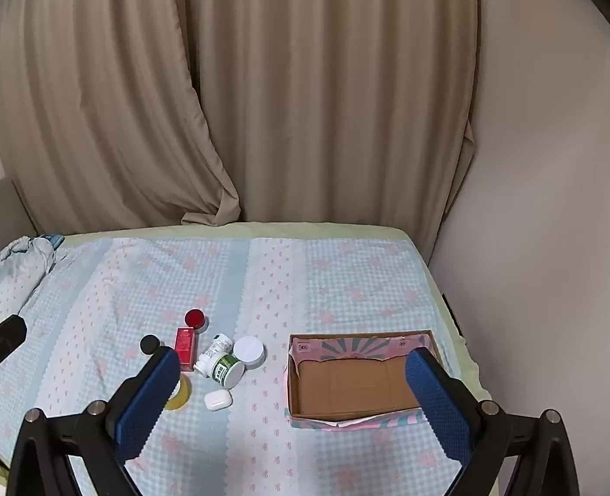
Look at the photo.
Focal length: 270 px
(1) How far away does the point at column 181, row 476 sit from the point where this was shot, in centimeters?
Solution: It's 33.0 cm away.
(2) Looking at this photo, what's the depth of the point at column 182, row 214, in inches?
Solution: Depth: 40.9 in.
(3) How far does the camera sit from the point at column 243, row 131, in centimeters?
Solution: About 85.0 cm.
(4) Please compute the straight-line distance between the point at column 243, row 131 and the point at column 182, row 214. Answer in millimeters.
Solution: The distance is about 441 mm.
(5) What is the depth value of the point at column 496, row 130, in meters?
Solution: I'd estimate 0.656 m.
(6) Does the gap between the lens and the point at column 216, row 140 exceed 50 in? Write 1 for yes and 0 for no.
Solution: 0
